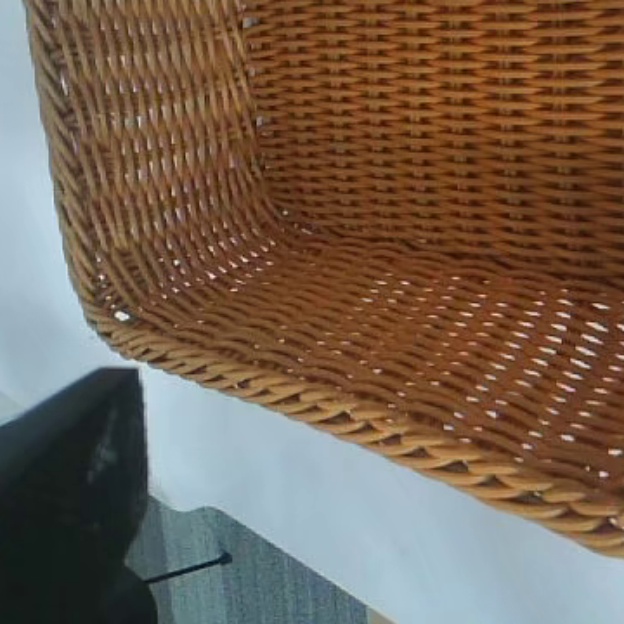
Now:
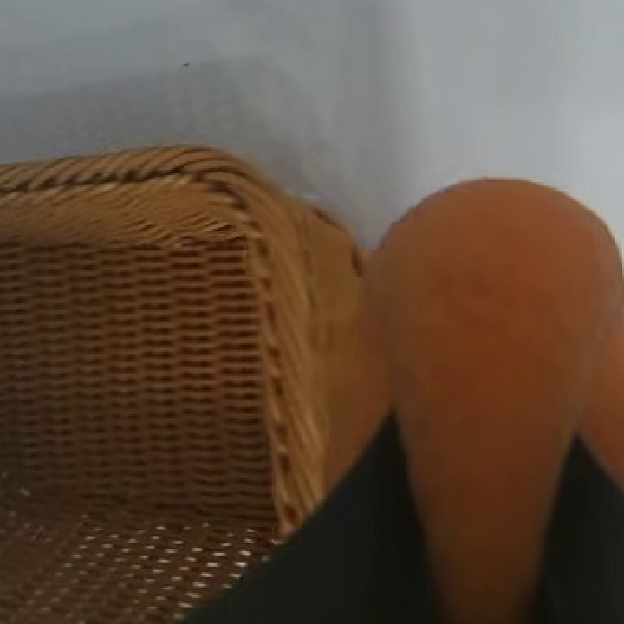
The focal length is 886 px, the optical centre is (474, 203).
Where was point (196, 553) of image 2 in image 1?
[502, 309]
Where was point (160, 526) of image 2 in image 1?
[456, 276]
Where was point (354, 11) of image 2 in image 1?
out of view
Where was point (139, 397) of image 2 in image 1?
[433, 127]
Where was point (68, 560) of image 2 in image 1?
[358, 303]
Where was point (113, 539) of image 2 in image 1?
[405, 286]
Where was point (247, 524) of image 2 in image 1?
[561, 284]
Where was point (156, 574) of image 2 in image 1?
[459, 327]
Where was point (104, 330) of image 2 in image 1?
[393, 44]
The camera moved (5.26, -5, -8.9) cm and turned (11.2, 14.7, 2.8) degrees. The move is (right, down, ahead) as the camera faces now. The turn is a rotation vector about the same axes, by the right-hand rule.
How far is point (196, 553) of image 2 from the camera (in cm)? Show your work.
Same point in image 1: (502, 309)
Lens distortion: small
Corrected for the turn = (502, 309) rotated by (-11.2, -14.7, -2.8) degrees = (277, 501)
Shift in x = 277 - 196 = 81 px
Pixels from centre = 277 - 474 = -197 px
Depth = (focal length * move right - pixels from centre * move ahead) / shift = (886 * 5.26 - (-197) * (-8.9)) / 81 = (4660.36 - 1753.3) / 81 = 2907.06 / 81 = 35.9 cm
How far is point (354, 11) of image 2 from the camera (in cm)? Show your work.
Same point in image 1: out of view, so can't triangulate
Depth ≈ 35.6 cm
